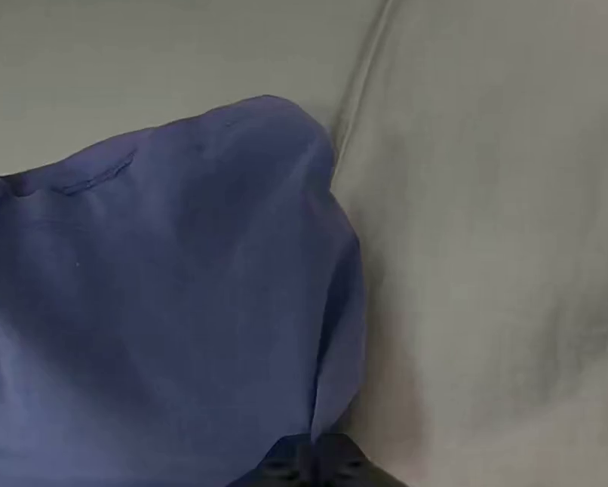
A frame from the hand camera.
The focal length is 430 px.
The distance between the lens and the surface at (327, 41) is 0.204m.
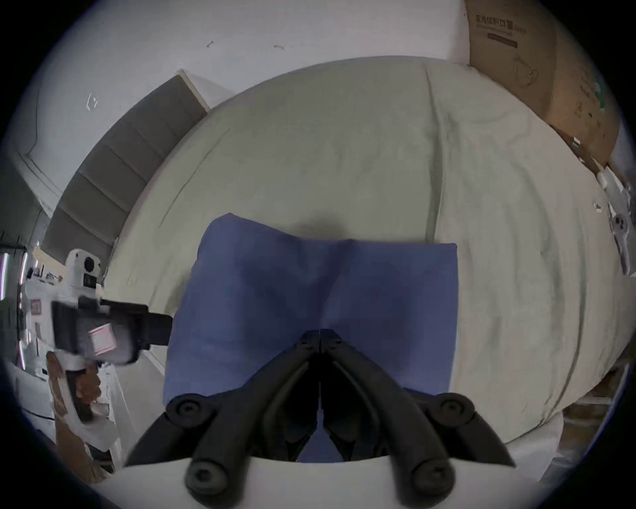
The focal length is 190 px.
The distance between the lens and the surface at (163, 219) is 0.311m.
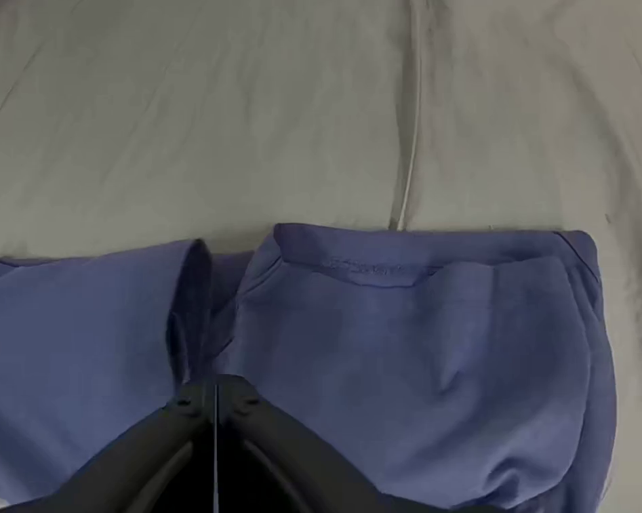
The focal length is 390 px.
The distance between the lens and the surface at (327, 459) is 0.072m.
